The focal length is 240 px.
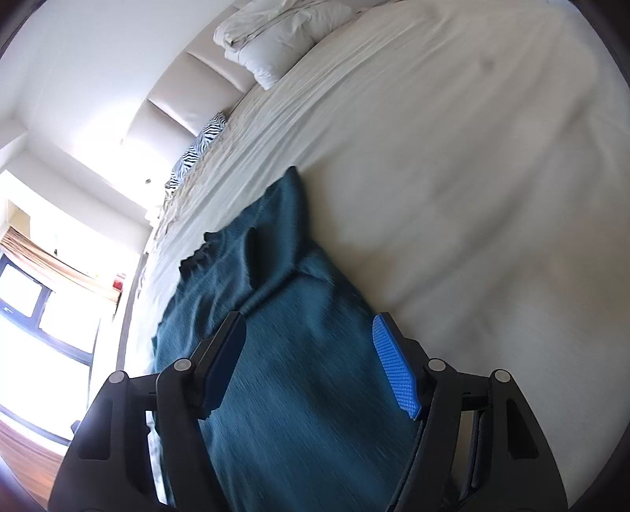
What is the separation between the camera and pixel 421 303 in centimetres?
15.0

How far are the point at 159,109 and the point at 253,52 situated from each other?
124.3 cm

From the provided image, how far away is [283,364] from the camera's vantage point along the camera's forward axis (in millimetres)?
201

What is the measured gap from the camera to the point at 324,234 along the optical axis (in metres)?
0.247

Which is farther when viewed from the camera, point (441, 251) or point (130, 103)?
point (130, 103)

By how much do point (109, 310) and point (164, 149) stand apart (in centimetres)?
192.6

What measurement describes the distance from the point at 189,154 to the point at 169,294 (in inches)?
51.33

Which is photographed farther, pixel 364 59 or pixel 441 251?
pixel 364 59

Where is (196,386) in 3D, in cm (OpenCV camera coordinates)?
(-3.7, 4.3, 6.6)

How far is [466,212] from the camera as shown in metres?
0.152

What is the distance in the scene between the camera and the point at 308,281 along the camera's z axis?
22.2 centimetres

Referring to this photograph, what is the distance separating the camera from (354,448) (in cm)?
12.5

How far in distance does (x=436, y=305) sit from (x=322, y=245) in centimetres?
12.8

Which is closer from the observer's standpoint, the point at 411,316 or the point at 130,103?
the point at 411,316

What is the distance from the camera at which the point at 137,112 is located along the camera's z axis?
4.581ft

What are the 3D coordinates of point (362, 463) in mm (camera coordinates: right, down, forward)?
(35, 136, 115)

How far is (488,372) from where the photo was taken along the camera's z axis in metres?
0.099

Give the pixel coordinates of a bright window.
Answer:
(36, 315)
